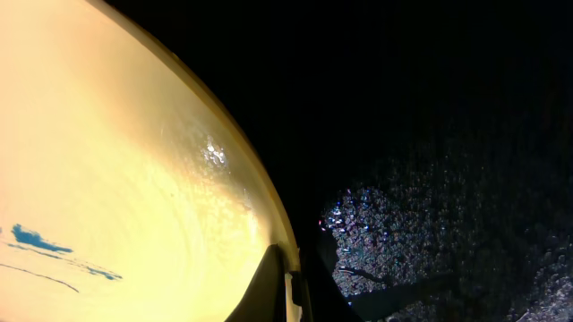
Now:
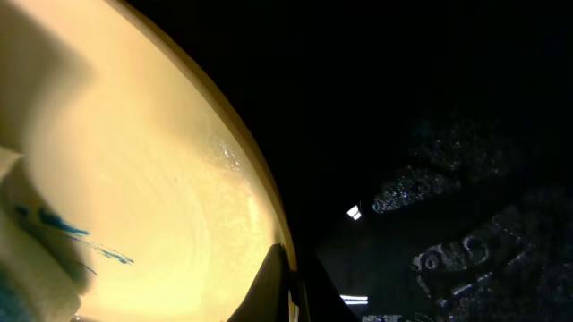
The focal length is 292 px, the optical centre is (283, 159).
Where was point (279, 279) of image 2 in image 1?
on the gripper
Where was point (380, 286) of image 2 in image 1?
out of view
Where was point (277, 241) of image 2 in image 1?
on the gripper
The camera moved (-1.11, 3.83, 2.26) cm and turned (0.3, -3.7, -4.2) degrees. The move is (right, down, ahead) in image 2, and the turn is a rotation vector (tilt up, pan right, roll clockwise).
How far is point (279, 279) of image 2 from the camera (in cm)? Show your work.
Same point in image 1: it moves with the camera, so can't triangulate
Depth by eye ≈ 6.9 cm
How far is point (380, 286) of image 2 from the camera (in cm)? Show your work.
Same point in image 1: out of view, so can't triangulate
Depth by eye ≈ 10.0 cm
